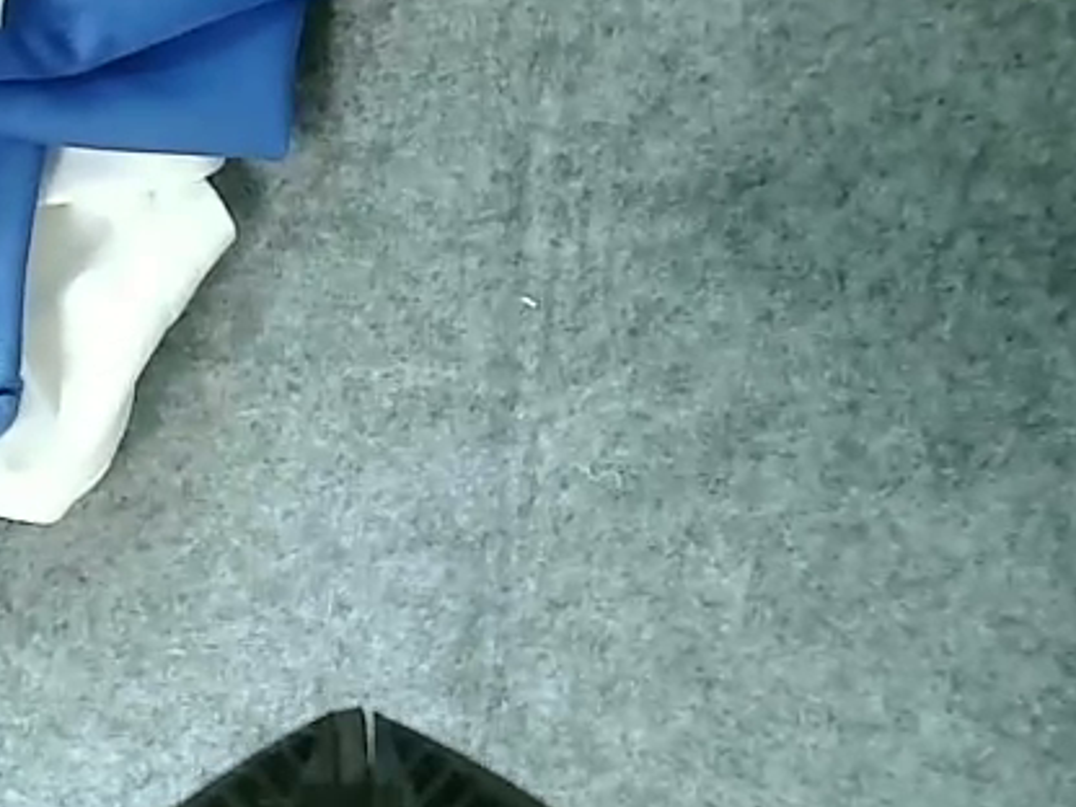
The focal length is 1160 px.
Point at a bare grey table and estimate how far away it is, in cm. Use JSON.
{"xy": [854, 309], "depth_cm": 22.4}
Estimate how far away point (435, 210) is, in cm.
23.3
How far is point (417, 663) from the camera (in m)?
0.251
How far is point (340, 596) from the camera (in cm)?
25.1
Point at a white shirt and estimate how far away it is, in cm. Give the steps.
Pixel: (107, 309)
Endpoints: (52, 524), (154, 155)
Size in pixels = sqrt((154 - 52)^2 + (524 - 155)^2) = 383 px
Physical size: about 7.6 cm
Distance = focal length * physical size / size in pixels = 1160 * 7.6 / 383 = 23.0 cm
